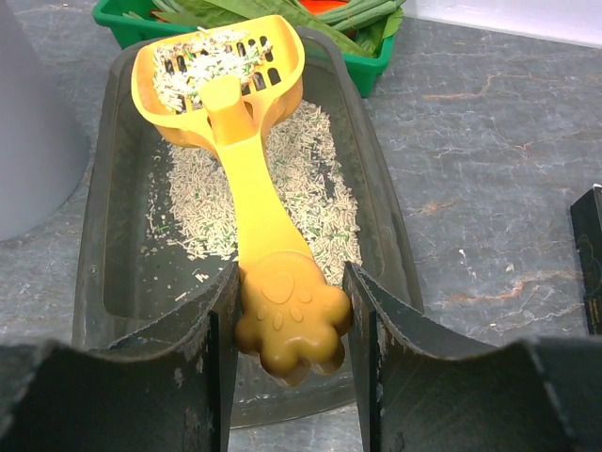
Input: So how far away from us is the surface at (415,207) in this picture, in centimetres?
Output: Approximately 39.3 centimetres
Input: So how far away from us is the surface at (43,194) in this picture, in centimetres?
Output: Approximately 36.4 centimetres
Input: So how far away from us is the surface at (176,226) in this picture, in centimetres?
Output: Approximately 37.5 centimetres
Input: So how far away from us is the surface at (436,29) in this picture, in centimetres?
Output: Approximately 53.8 centimetres
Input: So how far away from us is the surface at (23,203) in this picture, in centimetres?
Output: Approximately 35.0 centimetres
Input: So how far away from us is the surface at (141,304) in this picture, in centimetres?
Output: Approximately 33.7 centimetres
